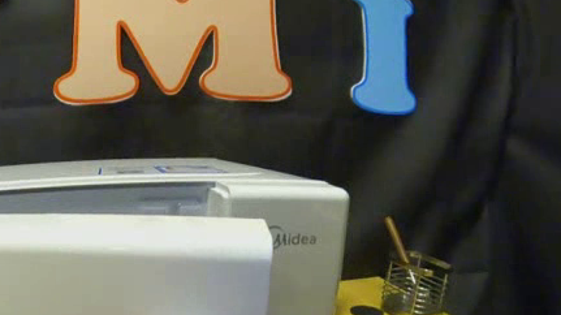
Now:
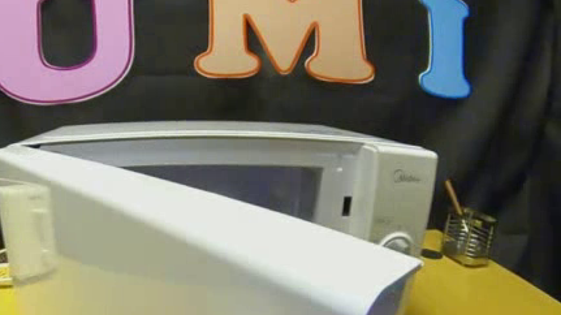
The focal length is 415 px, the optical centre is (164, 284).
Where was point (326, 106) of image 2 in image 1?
[228, 132]
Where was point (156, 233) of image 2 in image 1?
moved
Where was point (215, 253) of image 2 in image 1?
moved
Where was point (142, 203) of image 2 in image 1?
moved
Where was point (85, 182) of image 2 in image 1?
moved
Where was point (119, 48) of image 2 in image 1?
out of view
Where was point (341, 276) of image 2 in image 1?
moved
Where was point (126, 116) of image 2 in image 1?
out of view
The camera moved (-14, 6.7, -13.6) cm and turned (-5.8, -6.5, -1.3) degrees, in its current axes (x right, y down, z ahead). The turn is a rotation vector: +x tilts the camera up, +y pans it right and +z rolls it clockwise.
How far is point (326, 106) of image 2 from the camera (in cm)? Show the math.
Same point in image 1: (228, 132)
Lens distortion: too large to triangulate
Estimated depth ~ 66.7 cm
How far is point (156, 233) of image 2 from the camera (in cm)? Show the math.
Same point in image 1: it moved, so can't triangulate
Estimated depth ~ 13.7 cm
